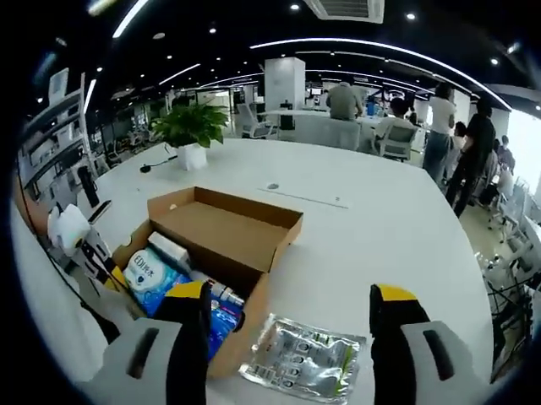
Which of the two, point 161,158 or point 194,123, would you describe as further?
point 161,158

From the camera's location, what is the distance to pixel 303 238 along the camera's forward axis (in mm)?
371

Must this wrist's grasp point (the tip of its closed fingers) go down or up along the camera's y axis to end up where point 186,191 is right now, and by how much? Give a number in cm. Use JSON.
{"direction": "up", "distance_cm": 9.4}

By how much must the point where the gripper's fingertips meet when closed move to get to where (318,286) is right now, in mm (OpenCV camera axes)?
(48, 79, 145)

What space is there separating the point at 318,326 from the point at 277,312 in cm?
6.5

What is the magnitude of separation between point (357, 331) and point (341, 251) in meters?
0.165

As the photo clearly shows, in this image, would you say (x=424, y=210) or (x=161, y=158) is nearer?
(x=424, y=210)

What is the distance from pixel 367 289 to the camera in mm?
257

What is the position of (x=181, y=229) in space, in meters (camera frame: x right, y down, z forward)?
(-0.197, 0.044, 0.305)

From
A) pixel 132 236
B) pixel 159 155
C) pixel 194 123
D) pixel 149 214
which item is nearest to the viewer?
pixel 132 236

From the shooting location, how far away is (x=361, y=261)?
12.17 inches

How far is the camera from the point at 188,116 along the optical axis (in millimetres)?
627

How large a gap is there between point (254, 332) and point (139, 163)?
1.529 meters

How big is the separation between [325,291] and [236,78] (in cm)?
663.0

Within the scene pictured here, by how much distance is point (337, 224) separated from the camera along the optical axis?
40.2 centimetres

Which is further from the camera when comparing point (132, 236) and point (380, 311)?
point (132, 236)

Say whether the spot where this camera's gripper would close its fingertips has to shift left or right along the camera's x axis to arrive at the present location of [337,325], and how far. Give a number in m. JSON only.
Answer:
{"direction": "right", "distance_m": 0.070}

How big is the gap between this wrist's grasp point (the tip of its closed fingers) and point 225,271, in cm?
15.7

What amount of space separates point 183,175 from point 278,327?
2.423ft

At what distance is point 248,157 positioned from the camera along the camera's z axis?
0.859 m

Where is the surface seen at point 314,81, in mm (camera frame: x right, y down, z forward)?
(1091, -4393, 5074)

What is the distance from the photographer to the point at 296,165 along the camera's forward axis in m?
0.726

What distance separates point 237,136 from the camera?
2.591 meters

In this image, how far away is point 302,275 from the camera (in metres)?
0.294

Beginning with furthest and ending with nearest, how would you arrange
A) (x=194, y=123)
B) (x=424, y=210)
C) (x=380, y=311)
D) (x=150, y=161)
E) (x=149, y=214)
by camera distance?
(x=150, y=161) → (x=194, y=123) → (x=424, y=210) → (x=149, y=214) → (x=380, y=311)

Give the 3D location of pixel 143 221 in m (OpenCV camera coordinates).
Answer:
(-0.439, 0.048, 0.434)

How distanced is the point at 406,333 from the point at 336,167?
711 mm
